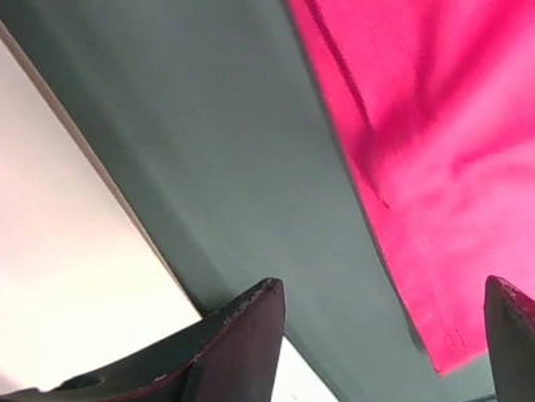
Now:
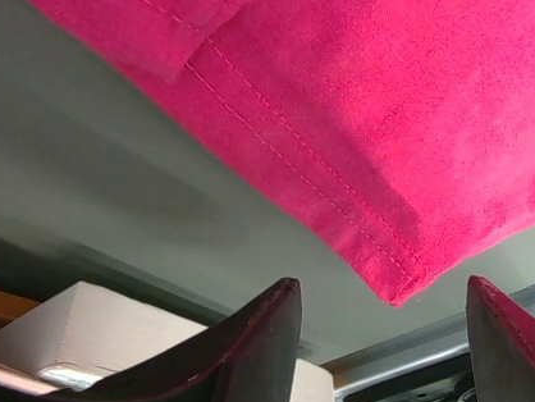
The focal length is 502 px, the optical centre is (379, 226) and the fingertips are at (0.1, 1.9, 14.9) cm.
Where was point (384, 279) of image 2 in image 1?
[439, 351]
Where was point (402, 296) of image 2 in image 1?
[448, 366]
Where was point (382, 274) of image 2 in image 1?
[439, 347]
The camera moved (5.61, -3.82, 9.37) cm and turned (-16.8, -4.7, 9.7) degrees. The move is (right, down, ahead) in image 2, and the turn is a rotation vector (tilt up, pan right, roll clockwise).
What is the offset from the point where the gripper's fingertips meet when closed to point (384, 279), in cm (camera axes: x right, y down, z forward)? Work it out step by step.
Same point in image 1: (439, 351)
Lens distortion: small
Corrected for the turn = (439, 351) rotated by (16.8, 4.7, -9.7) degrees = (487, 187)
Shift in x = 487 - 384 = 103 px
Pixels from centre = 487 - 379 = 108 px
Depth = (focal length × move right - pixels from centre × move ahead) / shift = (502 × 5.61 - 108 × 9.37) / 103 = (2816.22 - 1011.96) / 103 = 1804.26 / 103 = 17.5 cm
Right of the camera = (x - centre x) × depth / focal length = (384 - 379) × 17.5 / 502 = 0.2 cm
Down from the camera = (y - centre y) × depth / focal length = (279 - 226) × 17.5 / 502 = 1.8 cm
Offset = (right, down, depth) - fingertips = (0.2, 1.8, 17.5) - (0.1, 1.9, 14.9) = (0.1, -0.1, 2.6) cm
Between the fingers? no
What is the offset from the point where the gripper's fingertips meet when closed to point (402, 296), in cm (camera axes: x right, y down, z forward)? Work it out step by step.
Same point in image 1: (448, 366)
Lens distortion: small
Corrected for the turn = (448, 366) rotated by (16.8, 4.7, -9.7) degrees = (498, 200)
Shift in x = 498 - 402 = 96 px
Pixels from centre = 498 - 379 = 119 px
Depth = (focal length × move right - pixels from centre × move ahead) / shift = (502 × 5.61 - 119 × 9.37) / 96 = (2816.22 - 1115.03) / 96 = 1701.19 / 96 = 17.7 cm
Right of the camera = (x - centre x) × depth / focal length = (402 - 379) × 17.7 / 502 = 0.8 cm
Down from the camera = (y - centre y) × depth / focal length = (296 - 226) × 17.7 / 502 = 2.5 cm
Offset = (right, down, depth) - fingertips = (0.8, 2.5, 17.7) - (0.1, 1.9, 14.9) = (0.7, 0.6, 2.8) cm
Between the fingers? no
